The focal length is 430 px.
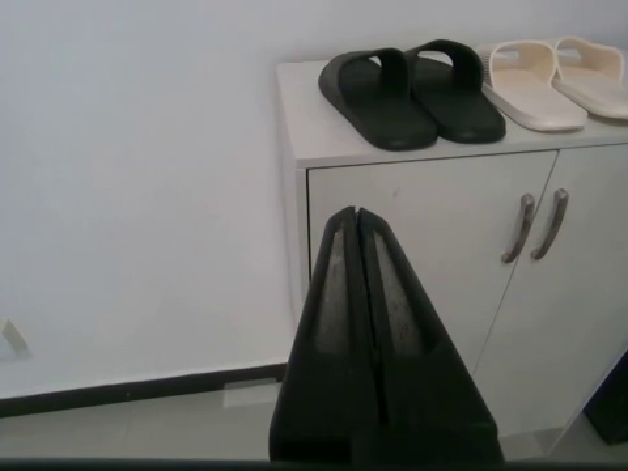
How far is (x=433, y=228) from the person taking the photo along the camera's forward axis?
0.480 meters

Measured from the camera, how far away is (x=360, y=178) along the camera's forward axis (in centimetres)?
41.8

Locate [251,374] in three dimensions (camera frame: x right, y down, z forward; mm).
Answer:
(-160, 359, 1101)

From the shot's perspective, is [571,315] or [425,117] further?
[571,315]

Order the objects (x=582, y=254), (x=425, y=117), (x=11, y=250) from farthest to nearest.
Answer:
(x=11, y=250)
(x=582, y=254)
(x=425, y=117)

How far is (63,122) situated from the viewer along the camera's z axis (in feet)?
2.134

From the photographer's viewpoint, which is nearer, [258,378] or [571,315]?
[571,315]

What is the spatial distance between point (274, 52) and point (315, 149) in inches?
11.86

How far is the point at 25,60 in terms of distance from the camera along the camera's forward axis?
0.594m

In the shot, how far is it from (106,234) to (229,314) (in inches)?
12.39

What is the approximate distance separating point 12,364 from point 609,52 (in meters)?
1.239

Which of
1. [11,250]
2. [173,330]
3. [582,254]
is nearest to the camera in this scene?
[582,254]

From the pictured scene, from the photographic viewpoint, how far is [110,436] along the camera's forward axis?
1026mm

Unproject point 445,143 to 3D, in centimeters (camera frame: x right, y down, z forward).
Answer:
(13.1, -9.2, 42.5)

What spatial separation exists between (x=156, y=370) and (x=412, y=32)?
3.042 feet

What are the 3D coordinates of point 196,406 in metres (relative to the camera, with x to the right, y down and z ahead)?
(-0.295, 0.431, 1.077)

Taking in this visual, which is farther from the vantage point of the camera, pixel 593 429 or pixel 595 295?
pixel 593 429

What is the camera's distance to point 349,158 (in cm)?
40.5

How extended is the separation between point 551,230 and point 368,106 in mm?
268

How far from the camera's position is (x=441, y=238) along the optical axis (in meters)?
0.493

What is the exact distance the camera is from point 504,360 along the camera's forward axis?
69.7cm

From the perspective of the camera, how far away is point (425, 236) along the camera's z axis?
1.591 feet

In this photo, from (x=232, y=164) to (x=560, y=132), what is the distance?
492 mm
